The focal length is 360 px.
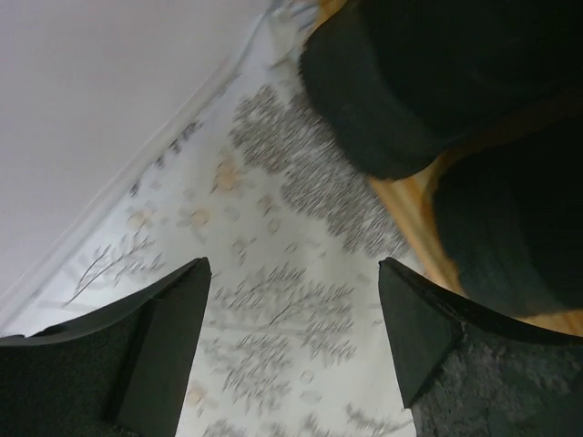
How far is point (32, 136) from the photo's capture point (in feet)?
0.61

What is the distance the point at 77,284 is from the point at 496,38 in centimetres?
20.8

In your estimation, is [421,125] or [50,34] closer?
[421,125]

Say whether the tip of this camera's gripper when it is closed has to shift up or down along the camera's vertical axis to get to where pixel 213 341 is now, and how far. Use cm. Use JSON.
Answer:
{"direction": "down", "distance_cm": 4.6}

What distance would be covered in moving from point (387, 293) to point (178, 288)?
74 millimetres

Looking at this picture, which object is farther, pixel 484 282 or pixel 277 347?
pixel 277 347

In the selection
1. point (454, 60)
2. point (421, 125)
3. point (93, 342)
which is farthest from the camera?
point (421, 125)

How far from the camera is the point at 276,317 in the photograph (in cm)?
19.9

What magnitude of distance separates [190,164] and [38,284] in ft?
0.33

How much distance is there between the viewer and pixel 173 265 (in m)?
0.19

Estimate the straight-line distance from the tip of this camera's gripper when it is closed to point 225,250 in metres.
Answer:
0.06

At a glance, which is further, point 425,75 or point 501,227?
point 501,227

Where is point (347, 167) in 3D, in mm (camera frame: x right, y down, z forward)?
(31, -33, 210)

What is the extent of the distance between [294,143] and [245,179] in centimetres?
3.5

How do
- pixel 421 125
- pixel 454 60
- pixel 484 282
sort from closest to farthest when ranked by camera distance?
pixel 454 60 < pixel 421 125 < pixel 484 282

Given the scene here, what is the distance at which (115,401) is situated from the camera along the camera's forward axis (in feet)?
0.24

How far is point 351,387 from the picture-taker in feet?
0.67

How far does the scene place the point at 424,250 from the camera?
19.5 centimetres

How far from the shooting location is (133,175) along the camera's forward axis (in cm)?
19.2

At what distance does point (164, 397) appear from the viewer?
9.8 centimetres

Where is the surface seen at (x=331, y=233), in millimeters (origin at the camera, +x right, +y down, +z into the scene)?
(21, 6, 206)

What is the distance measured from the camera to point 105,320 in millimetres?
82

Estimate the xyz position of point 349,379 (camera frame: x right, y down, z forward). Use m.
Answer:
(0.031, 0.089, 0.203)

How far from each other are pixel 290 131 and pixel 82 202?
0.12 meters

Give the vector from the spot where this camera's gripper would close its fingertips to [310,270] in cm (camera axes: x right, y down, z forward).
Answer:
(0.9, 0.9, 5.4)

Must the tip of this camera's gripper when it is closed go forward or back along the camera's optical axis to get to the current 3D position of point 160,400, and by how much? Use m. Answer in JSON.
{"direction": "back", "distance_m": 0.054}

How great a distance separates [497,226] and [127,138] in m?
0.19
